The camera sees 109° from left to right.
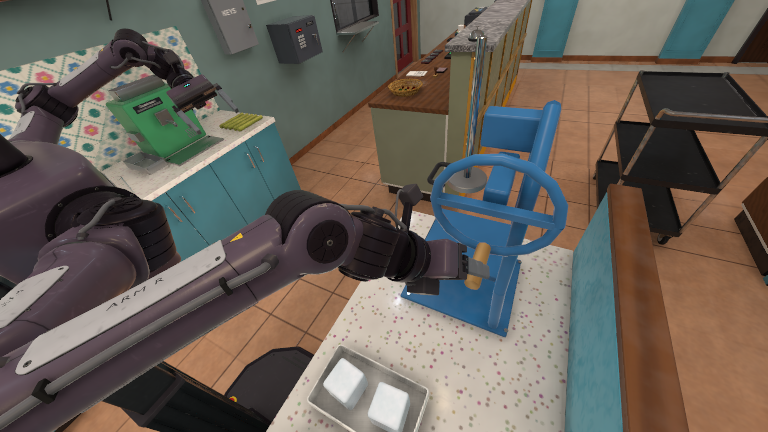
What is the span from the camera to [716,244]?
1859 millimetres

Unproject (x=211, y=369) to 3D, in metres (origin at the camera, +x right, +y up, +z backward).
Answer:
(-1.014, -0.902, -1.640)

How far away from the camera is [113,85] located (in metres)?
1.738

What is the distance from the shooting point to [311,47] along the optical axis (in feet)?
8.949

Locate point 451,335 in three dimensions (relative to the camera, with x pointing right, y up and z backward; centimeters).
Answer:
(19.1, -33.9, -79.1)

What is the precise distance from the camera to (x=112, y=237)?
0.346 m

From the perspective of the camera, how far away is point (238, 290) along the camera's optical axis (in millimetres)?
220

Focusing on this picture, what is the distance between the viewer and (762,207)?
1786 millimetres

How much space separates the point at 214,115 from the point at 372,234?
8.387 feet

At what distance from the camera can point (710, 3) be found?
357.1 cm

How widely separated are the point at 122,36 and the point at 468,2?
18.308 ft

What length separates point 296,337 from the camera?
172.2 cm

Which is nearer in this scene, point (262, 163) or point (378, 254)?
point (378, 254)

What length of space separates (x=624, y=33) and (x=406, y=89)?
4329mm

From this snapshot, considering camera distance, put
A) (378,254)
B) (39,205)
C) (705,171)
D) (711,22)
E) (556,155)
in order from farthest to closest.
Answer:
(711,22), (556,155), (705,171), (39,205), (378,254)

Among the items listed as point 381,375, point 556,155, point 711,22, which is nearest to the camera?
point 381,375

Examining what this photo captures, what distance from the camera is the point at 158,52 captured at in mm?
762

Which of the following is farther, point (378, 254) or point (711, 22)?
point (711, 22)

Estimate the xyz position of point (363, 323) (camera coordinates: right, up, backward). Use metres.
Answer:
(-0.062, -0.326, -0.846)

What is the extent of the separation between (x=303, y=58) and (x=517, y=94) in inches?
115.66

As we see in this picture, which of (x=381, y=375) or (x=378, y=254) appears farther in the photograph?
(x=381, y=375)

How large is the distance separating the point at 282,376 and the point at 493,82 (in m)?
2.694

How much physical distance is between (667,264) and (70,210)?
2.685 m
